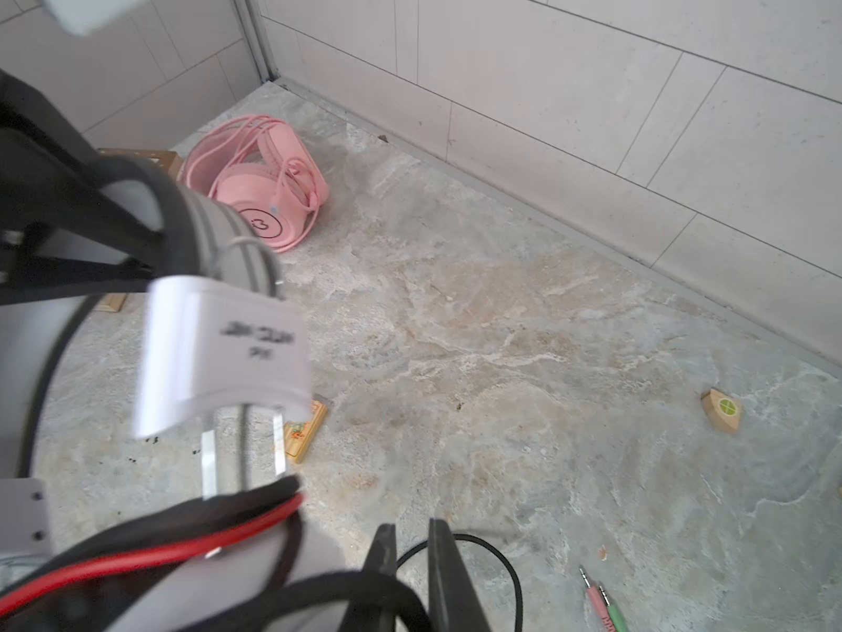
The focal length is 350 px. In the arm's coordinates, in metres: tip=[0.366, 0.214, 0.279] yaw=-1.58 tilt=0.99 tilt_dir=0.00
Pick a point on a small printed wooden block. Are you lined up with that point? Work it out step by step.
Small printed wooden block: at (721, 406)
Going straight down, the gripper lands at: (410, 555)
Offset right in the image ≈ 0.321 m
Offset up in the image ≈ 0.120 m
Image right, in the arm's axes = (cos(yaw), sin(yaw)) = (cos(-1.58), sin(-1.58)) = (-0.009, -1.000)
Image up, in the arm's axes = (-sin(yaw), cos(yaw)) = (1.000, -0.009)
Move = offset right × image right + offset up × image up = 0.321 × (-0.009, -1.000) + 0.120 × (1.000, -0.009) = (0.117, -0.322) m
Target = tip + move = (0.366, 0.214) + (0.117, -0.322) = (0.483, -0.108) m
Distance to move = √(0.117² + (-0.322)²) = 0.343 m
Lined up (within 0.02 m)? 0.343 ≥ 0.02, so no
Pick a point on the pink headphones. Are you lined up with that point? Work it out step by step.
Pink headphones: at (276, 191)
Going straight down, the gripper lands at: (410, 555)
Offset right in the image ≈ -0.148 m
Offset up in the image ≈ 0.334 m
Image right, in the arm's axes = (cos(yaw), sin(yaw)) = (cos(-1.58), sin(-1.58)) = (-0.009, -1.000)
Image up, in the arm's axes = (-sin(yaw), cos(yaw)) = (1.000, -0.009)
Move = offset right × image right + offset up × image up = -0.148 × (-0.009, -1.000) + 0.334 × (1.000, -0.009) = (0.335, 0.145) m
Target = tip + move = (0.366, 0.214) + (0.335, 0.145) = (0.701, 0.359) m
Distance to move = √(0.335² + 0.145²) = 0.365 m
Lined up (within 0.02 m)? 0.365 ≥ 0.02, so no
